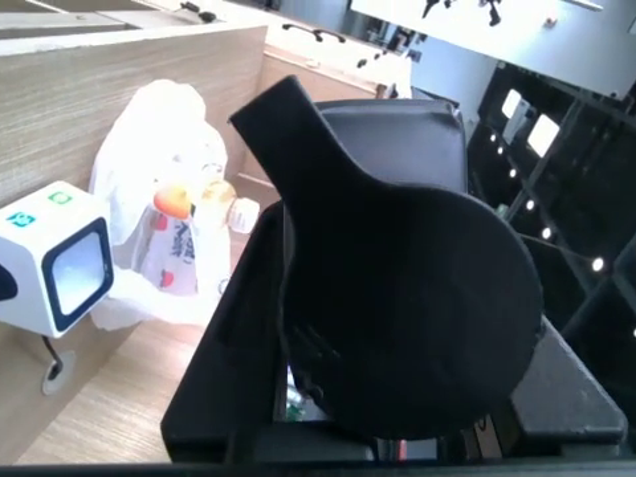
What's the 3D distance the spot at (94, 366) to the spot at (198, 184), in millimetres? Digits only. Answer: 354
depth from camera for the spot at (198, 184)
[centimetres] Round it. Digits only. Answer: 47
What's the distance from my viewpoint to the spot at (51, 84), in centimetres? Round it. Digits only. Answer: 37
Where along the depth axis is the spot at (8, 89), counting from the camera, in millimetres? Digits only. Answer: 330
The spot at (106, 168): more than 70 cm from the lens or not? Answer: No
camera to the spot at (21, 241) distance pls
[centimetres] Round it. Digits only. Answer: 35
